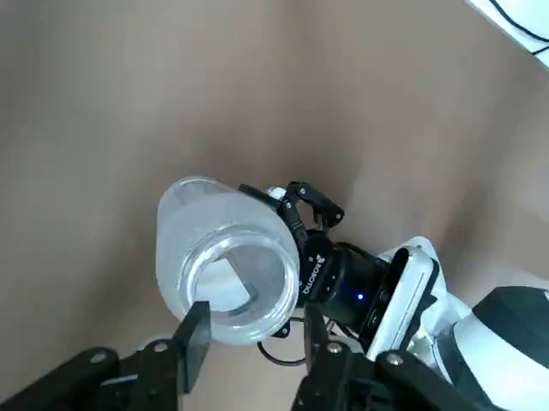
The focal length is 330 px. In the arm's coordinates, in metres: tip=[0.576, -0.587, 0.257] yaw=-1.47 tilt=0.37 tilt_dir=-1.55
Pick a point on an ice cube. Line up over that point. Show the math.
Ice cube: pixel (225, 285)
Going straight down, the gripper lands at: (241, 292)
Gap right in the picture ≈ -0.009 m
Gap up in the picture ≈ 0.004 m
Picture right, in the arm's axes = (cos(yaw), sin(yaw)) = (cos(-1.47), sin(-1.47)) = (0.101, -0.995)
Picture up, in the arm's axes = (-sin(yaw), cos(yaw)) = (0.995, 0.101)
Move = gap right × picture right + gap up × picture up = -0.009 × (0.101, -0.995) + 0.004 × (0.995, 0.101) = (0.003, 0.009) m
New position = tip + move = (0.576, -0.587) + (0.003, 0.009) = (0.579, -0.578) m
Length of the move = √(0.003² + 0.009²) = 0.009 m
Lined up before moving (within 0.02 m)? 0.009 < 0.02, so yes
